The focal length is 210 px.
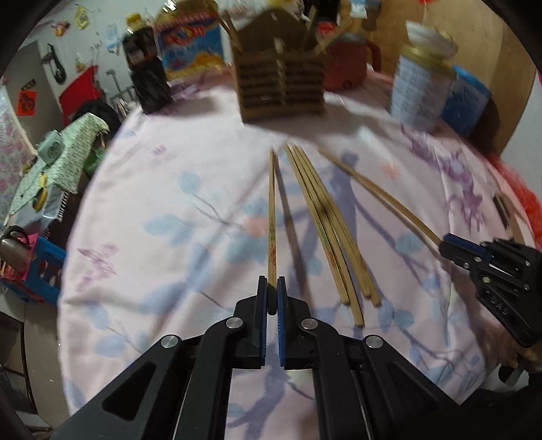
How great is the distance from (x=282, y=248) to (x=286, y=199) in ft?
0.196

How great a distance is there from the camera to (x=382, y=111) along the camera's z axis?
1.148 feet

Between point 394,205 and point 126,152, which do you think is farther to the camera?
point 126,152

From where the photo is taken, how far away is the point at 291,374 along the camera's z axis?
0.444 feet

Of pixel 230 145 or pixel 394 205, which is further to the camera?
pixel 230 145

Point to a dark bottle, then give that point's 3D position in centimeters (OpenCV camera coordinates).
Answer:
(147,73), at (-26.6, -33.4, 28.7)

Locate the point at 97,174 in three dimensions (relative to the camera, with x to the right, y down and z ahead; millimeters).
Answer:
(-302, -97, 256)

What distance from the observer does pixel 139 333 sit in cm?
14.7

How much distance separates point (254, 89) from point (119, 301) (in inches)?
12.87

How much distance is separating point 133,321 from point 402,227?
0.977ft

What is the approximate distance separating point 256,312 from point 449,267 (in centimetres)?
22.8

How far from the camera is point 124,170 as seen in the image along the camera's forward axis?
26.0 centimetres

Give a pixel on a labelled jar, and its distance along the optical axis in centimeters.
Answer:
[419,91], 25.5 centimeters

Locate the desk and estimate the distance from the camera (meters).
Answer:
(162, 189), 0.237 meters

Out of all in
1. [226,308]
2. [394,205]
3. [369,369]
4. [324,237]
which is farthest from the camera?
[394,205]

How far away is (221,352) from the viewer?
61 mm

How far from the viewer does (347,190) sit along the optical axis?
0.232 m

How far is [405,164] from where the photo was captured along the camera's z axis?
260 millimetres

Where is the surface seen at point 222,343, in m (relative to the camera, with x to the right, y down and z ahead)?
(-0.018, 0.040, 0.065)

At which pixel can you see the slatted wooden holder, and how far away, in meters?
(281, 81), 0.257 meters

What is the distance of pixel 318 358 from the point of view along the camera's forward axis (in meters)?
0.062
